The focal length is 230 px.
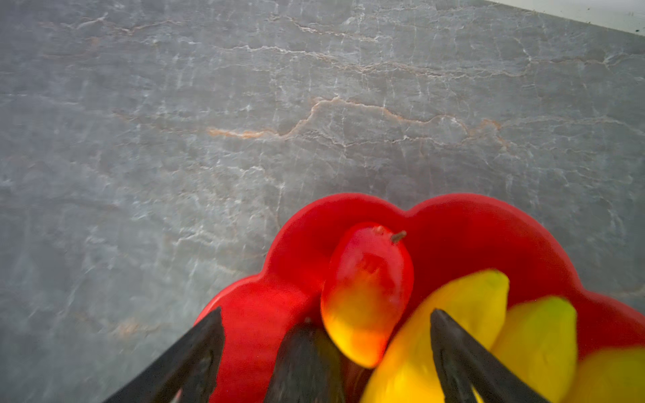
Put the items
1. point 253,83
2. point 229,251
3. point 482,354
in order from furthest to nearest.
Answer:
point 253,83
point 229,251
point 482,354

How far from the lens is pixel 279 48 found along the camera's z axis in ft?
0.72

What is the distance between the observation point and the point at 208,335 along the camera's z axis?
8.3cm

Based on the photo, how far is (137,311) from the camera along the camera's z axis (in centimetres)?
18.7

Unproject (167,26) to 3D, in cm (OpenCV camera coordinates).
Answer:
(-17.0, -17.0, 24.3)

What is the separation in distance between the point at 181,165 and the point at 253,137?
0.237 feet

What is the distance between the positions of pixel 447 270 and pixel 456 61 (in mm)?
164

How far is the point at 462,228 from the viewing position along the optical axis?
127 mm

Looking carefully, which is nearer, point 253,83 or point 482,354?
point 482,354

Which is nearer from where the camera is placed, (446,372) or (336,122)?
(446,372)

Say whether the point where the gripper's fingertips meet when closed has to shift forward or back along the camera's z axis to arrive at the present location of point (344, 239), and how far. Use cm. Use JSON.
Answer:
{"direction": "forward", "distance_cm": 3.4}

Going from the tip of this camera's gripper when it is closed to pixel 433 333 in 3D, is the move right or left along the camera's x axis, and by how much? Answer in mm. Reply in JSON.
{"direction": "right", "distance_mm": 45}

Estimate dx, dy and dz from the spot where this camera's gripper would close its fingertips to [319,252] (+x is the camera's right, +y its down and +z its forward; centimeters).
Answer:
(-0.3, -1.8, 4.4)

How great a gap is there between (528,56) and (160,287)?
1.162 feet

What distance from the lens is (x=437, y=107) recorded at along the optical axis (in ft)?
0.61

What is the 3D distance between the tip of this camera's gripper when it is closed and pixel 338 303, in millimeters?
28

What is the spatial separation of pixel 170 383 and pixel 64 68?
0.36 meters

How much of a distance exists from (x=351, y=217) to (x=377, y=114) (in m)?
0.10

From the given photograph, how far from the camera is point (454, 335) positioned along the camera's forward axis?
0.251 ft

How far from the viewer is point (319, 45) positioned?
0.21m

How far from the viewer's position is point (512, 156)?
0.565 feet

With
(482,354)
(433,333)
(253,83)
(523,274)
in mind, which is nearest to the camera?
(482,354)

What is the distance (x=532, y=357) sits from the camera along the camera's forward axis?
96 mm

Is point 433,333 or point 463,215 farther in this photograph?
point 463,215

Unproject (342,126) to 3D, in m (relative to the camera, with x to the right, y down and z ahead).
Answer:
(0.015, -0.055, 0.195)

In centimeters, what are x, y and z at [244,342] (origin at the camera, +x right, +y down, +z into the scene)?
(-4.8, 8.2, 13.4)

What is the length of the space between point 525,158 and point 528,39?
99 millimetres
